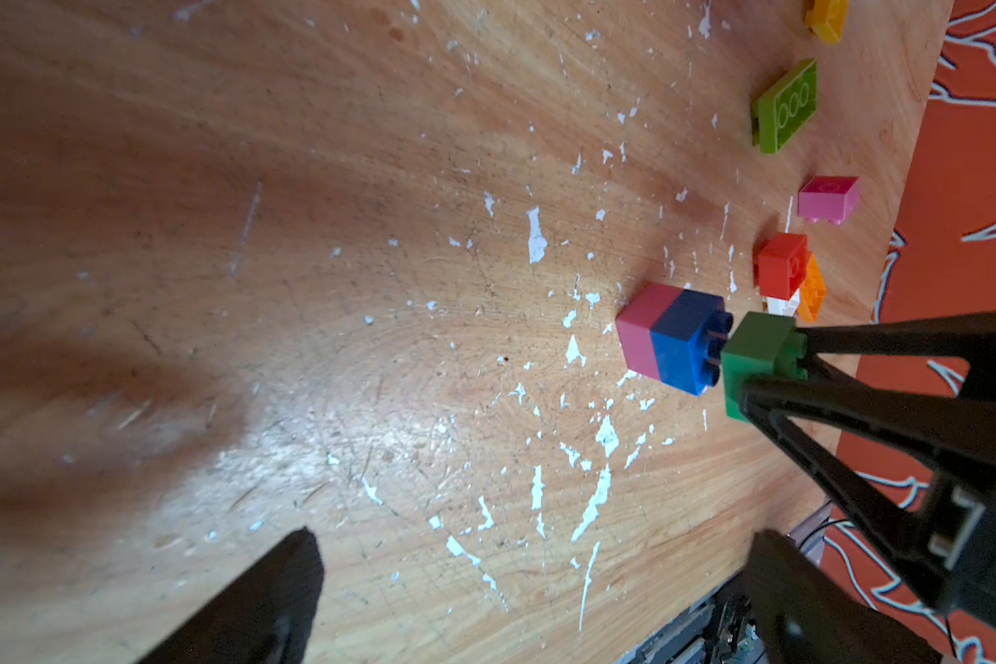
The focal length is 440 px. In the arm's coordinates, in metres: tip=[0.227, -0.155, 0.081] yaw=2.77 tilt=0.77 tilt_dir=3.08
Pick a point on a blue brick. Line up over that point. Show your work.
Blue brick: pixel (687, 347)
Where the gripper would land: (393, 431)
Gap right in the picture: about 0.112 m
Gap up in the picture: about 0.009 m
Picture right, in the arm's axes = (cos(yaw), sin(yaw)) = (cos(2.77), sin(2.77)) = (-0.932, 0.363)
Picture up, in the arm's axes = (-sin(yaw), cos(yaw)) = (-0.363, -0.932)
Move = gap right * picture right + gap up * picture up = 0.112 * (-0.932, 0.363) + 0.009 * (-0.363, -0.932) = (-0.108, 0.032) m
Goal = tip + move = (0.227, -0.155) + (-0.108, 0.032) = (0.119, -0.123) m
Distance to move = sqrt((-0.108)^2 + 0.032^2) = 0.113 m
Lined up to begin with (within 0.02 m)? 0.113 >= 0.02, so no
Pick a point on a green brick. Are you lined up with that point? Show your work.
Green brick: pixel (760, 358)
Where the gripper would land: (393, 431)
Gap right in the picture: about 0.119 m
Gap up in the picture: about 0.011 m
Picture right, in the arm's axes = (cos(yaw), sin(yaw)) = (cos(2.77), sin(2.77)) = (-0.932, 0.363)
Picture up, in the arm's axes = (-sin(yaw), cos(yaw)) = (-0.363, -0.932)
Move = gap right * picture right + gap up * picture up = 0.119 * (-0.932, 0.363) + 0.011 * (-0.363, -0.932) = (-0.115, 0.033) m
Goal = tip + move = (0.227, -0.155) + (-0.115, 0.033) = (0.112, -0.122) m
Distance to move = sqrt((-0.115)^2 + 0.033^2) = 0.120 m
Lined up (within 0.02 m)? 0.120 >= 0.02, so no
